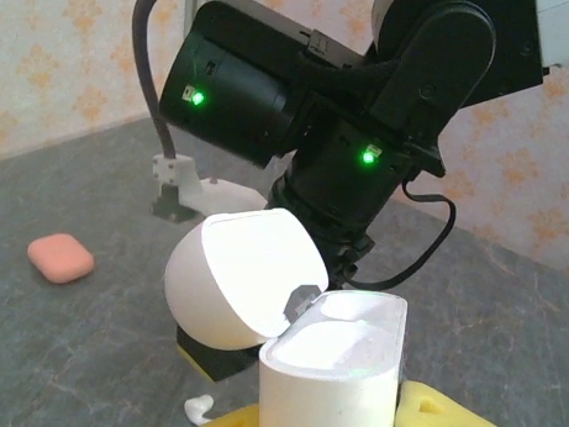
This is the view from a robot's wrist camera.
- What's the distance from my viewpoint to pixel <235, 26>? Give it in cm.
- approximately 22 centimetres
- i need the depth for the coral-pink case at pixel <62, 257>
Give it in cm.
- approximately 46 centimetres
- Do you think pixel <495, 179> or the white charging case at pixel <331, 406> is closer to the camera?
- the white charging case at pixel <331, 406>
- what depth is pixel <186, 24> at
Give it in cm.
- approximately 82 centimetres
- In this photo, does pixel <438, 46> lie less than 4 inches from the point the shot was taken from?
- nope
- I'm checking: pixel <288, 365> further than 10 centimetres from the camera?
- nope
